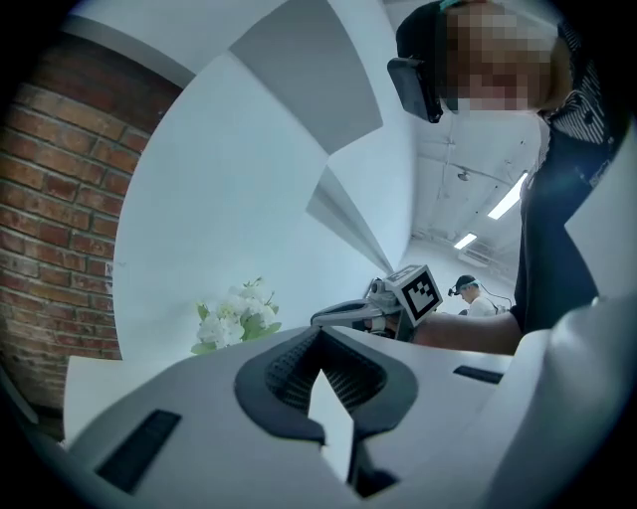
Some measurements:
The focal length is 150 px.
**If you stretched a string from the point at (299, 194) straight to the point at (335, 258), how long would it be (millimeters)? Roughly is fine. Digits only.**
707

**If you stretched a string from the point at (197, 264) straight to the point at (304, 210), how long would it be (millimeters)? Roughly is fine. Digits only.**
295

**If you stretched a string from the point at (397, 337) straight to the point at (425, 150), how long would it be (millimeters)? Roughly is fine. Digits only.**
2133

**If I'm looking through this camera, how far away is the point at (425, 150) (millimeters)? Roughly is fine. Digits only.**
1361

